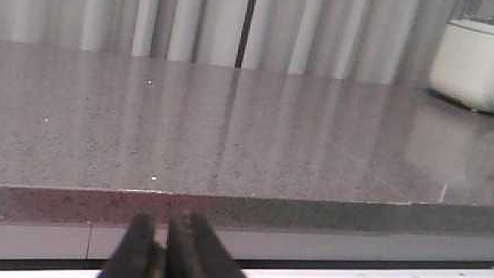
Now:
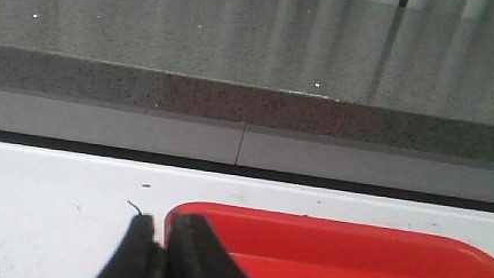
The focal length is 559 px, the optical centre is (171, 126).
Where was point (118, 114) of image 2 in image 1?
out of view
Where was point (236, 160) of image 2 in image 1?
[86, 254]
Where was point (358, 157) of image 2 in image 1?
hidden
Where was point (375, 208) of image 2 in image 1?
out of view
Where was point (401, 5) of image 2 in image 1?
[238, 65]
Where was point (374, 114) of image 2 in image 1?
[203, 202]
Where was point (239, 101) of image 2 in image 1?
[82, 204]
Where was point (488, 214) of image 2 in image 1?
[308, 272]
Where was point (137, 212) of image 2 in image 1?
out of view
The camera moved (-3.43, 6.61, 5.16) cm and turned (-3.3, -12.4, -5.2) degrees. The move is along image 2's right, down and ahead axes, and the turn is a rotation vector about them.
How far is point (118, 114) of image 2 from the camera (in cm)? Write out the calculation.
In image 1: out of view, so can't triangulate
Estimated depth: about 53.5 cm
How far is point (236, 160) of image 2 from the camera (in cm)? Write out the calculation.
In image 1: (86, 254)
Lens distortion: small
With the camera's turn undone = (86, 254) rotated by (3.3, 12.4, 5.2) degrees = (198, 217)
Shift in y = 217 - 160 = 57 px
Pixels from centre = 217 - 126 = 91 px
Depth = (focal length * move down - pixels from centre * move ahead) / shift = (559 * 6.61 - 91 * 5.16) / 57 = (3694.99 - 469.56) / 57 = 3225.43 / 57 = 56.6 cm
